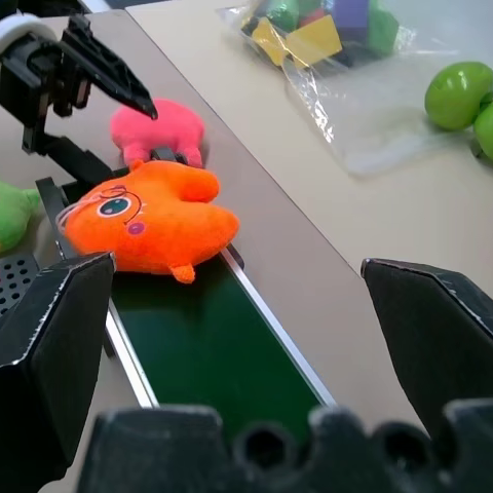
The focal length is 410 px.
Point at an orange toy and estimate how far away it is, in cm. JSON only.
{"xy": [151, 216], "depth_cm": 25.6}
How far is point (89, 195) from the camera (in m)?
0.271
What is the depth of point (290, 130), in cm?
48.1
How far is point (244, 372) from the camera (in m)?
0.242
